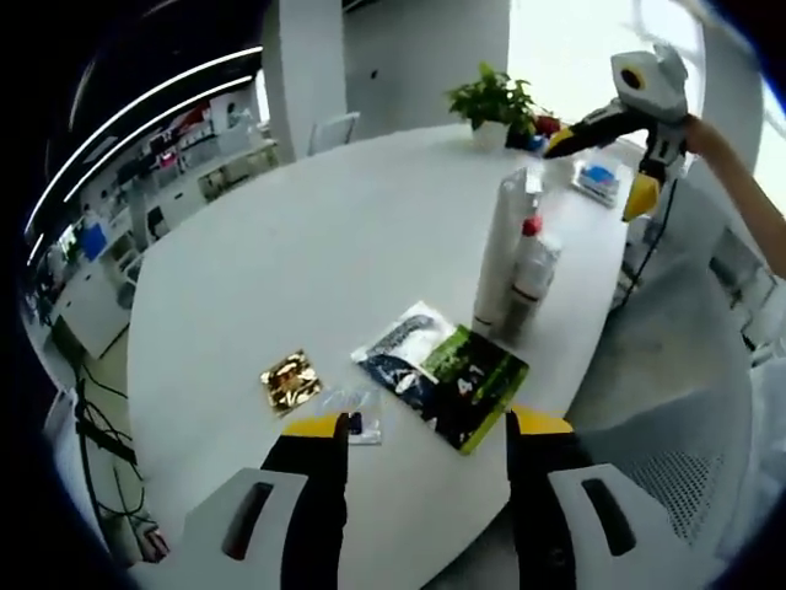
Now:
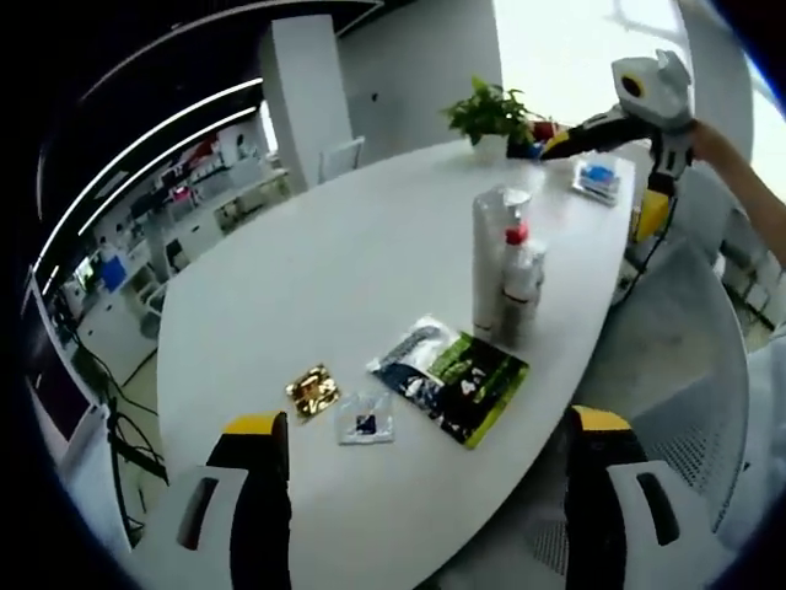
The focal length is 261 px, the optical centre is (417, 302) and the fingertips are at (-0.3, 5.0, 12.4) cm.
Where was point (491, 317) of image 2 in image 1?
[495, 312]
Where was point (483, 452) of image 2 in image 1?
[479, 459]
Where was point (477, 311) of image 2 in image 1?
[480, 304]
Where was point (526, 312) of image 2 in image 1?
[533, 310]
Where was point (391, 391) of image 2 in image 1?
[379, 386]
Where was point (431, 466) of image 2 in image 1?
[423, 472]
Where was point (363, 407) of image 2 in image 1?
[347, 403]
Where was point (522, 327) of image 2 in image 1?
[525, 325]
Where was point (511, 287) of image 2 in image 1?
[523, 282]
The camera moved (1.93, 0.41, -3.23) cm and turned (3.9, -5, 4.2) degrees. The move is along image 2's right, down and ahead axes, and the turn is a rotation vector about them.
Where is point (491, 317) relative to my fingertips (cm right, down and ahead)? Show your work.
Match in image 1: (495, 312)
Lens distortion: small
Without the rotation = (495, 312) rotated by (-3.9, 5, -4.2) degrees = (522, 324)
Parallax in x = 522 - 491 = 31 px
Pixels from centre = 522 - 417 = 105 px
Depth = (focal length · move right - pixels from centre · move ahead) / parallax = (261 · 1.93 - 105 · (-3.23)) / 31 = (503.73 - (-339.15)) / 31 = 842.88 / 31 = 27.2 cm
Right of the camera ≈ 8.0 cm
Down from the camera ≈ 1.7 cm
Offset = (right, down, depth) - fingertips = (8.0, 1.7, 27.2) - (-0.3, 5.0, 12.4) = (8.3, -3.3, 14.8) cm
Between the fingers? no
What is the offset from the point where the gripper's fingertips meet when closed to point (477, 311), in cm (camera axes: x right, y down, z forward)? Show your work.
Match in image 1: (480, 304)
Lens distortion: small
Without the rotation = (480, 304) rotated by (-3.9, 5, -4.2) degrees = (505, 316)
Parallax in x = 505 - 477 = 28 px
Pixels from centre = 505 - 417 = 88 px
Depth = (focal length · move right - pixels from centre · move ahead) / parallax = (261 · 1.93 - 88 · (-3.23)) / 28 = (503.73 - (-284.24)) / 28 = 787.97 / 28 = 28.1 cm
Right of the camera = (x - centre x) · depth / focal length = (477 - 417) · 28.1 / 261 = 6.5 cm
Down from the camera = (y - centre y) · depth / focal length = (311 - 302) · 28.1 / 261 = 1.0 cm
Offset = (right, down, depth) - fingertips = (6.5, 1.0, 28.1) - (-0.3, 5.0, 12.4) = (6.8, -4.0, 15.7) cm
Between the fingers? no
